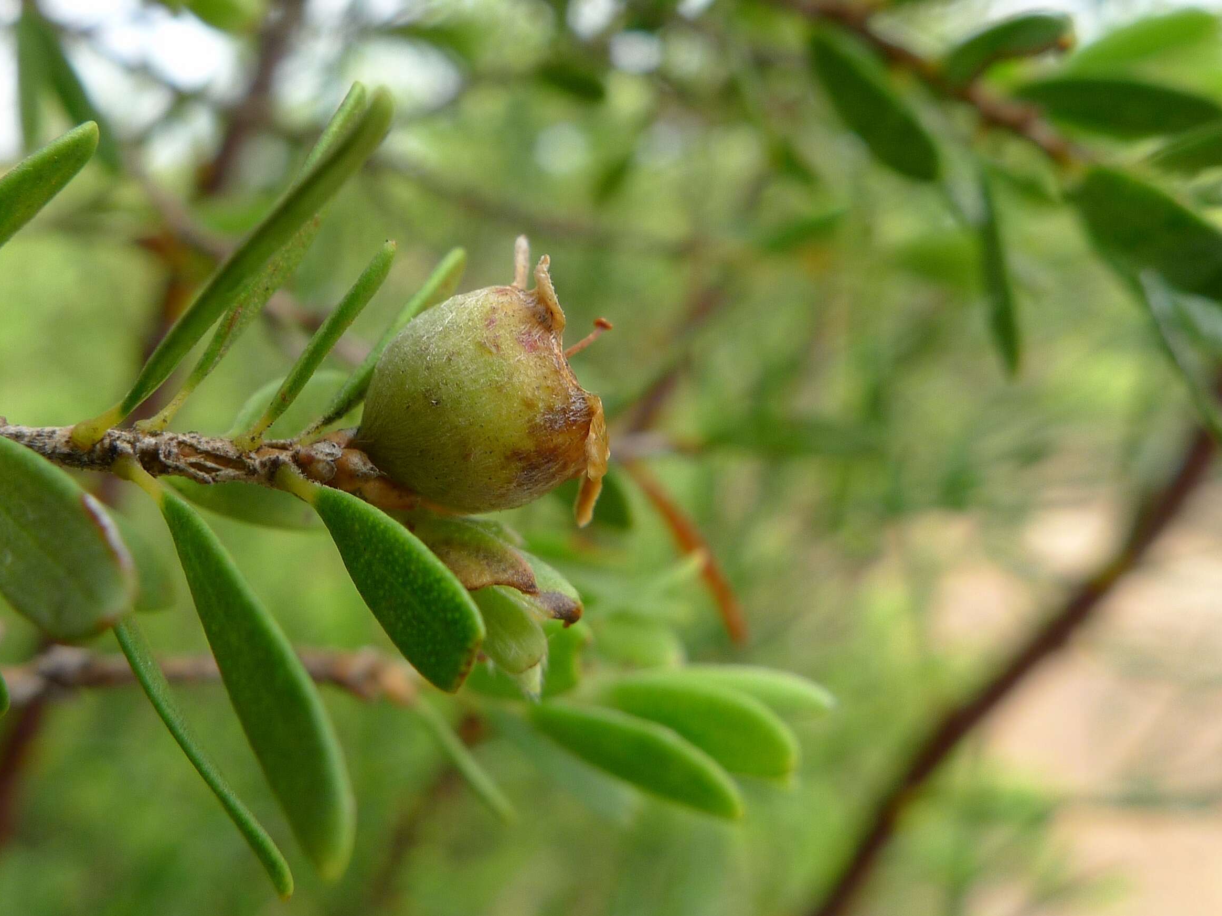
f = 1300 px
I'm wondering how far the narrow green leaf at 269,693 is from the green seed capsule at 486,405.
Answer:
1.2 cm
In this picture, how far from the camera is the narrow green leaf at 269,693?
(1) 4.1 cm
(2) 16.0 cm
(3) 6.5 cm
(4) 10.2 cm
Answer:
1
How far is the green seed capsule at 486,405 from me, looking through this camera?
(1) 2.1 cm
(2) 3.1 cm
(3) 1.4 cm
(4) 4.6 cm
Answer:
4
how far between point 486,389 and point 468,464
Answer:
0.3 cm
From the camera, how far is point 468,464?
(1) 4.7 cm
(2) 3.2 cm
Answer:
1
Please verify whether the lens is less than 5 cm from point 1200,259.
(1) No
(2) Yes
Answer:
1
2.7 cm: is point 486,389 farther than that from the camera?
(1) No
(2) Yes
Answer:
2
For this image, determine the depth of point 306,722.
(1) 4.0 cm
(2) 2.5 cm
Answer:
1
